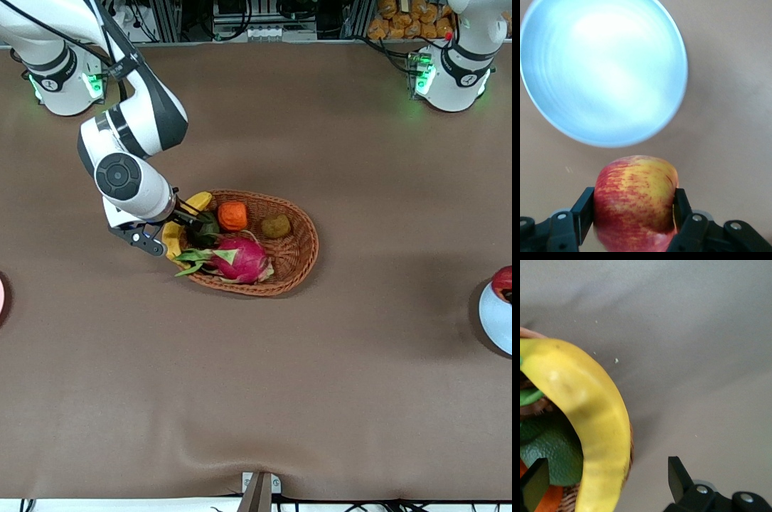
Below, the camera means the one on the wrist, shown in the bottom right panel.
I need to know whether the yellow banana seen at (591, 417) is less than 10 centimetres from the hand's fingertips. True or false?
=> True
